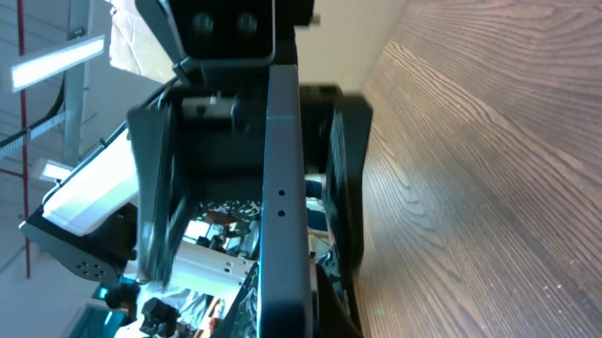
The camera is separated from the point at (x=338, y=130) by 14.6 cm.
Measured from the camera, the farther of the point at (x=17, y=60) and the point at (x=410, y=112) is the point at (x=17, y=60).
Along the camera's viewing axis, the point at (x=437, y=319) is 35.5 cm out.
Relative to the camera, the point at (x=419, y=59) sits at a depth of 61.5 cm.
